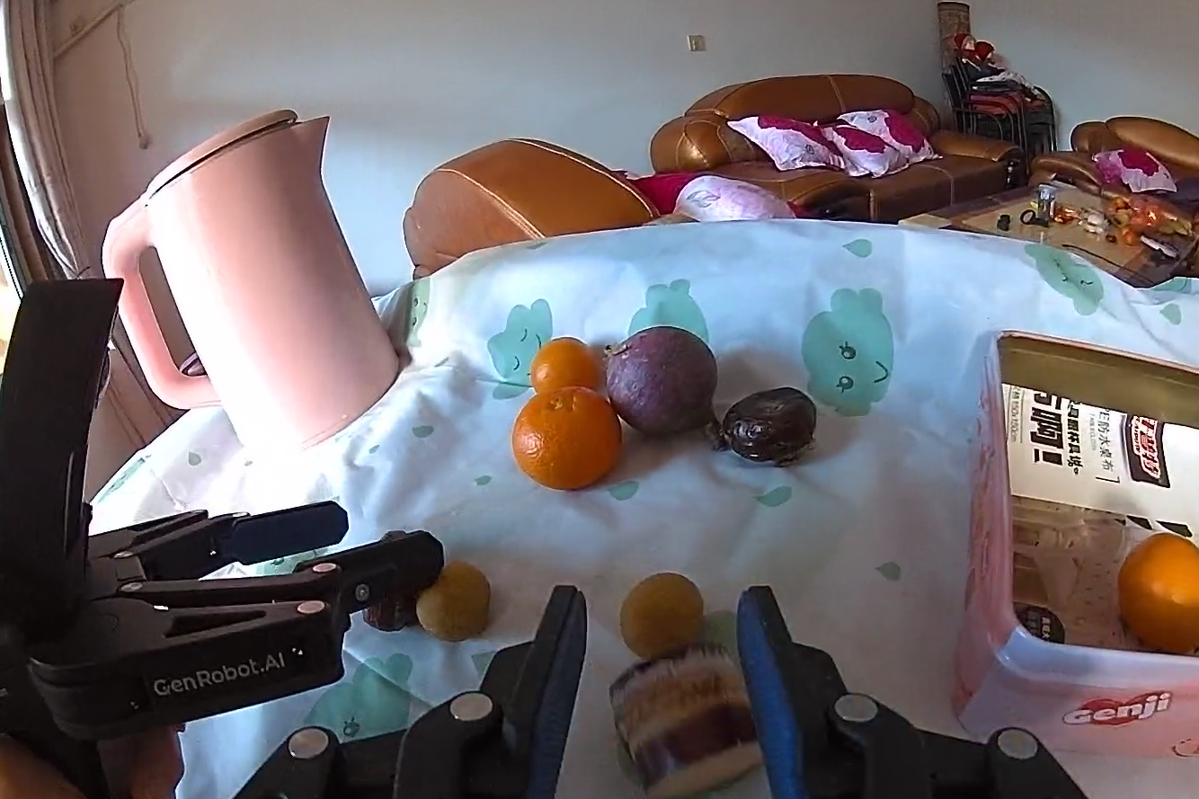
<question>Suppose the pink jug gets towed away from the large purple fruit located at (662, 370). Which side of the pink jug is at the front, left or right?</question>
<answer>left</answer>
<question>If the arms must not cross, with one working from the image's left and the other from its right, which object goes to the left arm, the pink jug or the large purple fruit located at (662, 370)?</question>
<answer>the pink jug</answer>
